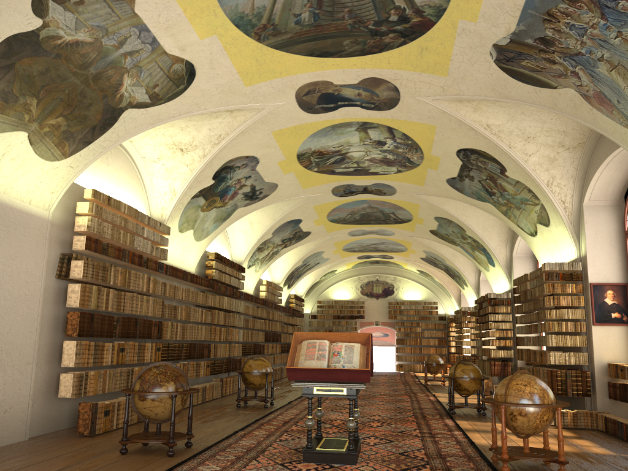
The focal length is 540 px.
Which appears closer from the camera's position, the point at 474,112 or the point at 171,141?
the point at 474,112

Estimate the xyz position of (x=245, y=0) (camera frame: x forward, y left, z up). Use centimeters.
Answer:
(900, 114, 407)

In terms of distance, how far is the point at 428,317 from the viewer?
37554mm

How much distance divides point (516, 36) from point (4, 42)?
309 inches

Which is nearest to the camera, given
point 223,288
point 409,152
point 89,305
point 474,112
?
point 89,305

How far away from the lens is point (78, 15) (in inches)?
318

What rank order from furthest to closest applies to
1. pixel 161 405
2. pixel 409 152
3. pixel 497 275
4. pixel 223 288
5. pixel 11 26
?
1. pixel 497 275
2. pixel 223 288
3. pixel 409 152
4. pixel 161 405
5. pixel 11 26

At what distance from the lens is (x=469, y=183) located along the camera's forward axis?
1660 centimetres

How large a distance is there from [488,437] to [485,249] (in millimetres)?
12007

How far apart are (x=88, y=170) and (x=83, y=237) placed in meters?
1.94

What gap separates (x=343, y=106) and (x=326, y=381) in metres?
7.44

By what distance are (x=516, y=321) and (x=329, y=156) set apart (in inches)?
296

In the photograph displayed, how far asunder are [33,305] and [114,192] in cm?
393

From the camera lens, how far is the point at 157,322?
13.9 meters

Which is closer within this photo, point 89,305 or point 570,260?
point 89,305

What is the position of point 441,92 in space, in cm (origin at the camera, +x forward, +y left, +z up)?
(1182, -278, 334)

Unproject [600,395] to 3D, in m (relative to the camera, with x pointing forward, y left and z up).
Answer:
(12.50, -6.57, -3.44)

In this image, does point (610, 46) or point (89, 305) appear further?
point (89, 305)

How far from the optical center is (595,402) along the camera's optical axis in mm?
12565

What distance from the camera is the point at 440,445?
976 centimetres

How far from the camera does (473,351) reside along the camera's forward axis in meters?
28.1

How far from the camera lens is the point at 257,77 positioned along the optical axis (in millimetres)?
11434

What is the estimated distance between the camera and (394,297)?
38.9m
